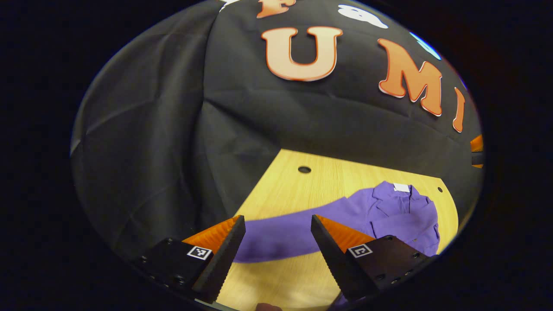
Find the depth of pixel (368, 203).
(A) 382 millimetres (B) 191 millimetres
(A) 382 millimetres
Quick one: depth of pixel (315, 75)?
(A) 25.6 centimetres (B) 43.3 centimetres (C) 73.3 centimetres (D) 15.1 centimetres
(B) 43.3 centimetres
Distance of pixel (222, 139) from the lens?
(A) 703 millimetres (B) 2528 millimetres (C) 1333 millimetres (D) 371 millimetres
(A) 703 millimetres
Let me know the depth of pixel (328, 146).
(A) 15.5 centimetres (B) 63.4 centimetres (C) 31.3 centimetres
(B) 63.4 centimetres
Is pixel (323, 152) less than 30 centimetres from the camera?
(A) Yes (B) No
(B) No
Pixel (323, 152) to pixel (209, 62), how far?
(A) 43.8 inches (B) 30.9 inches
(B) 30.9 inches
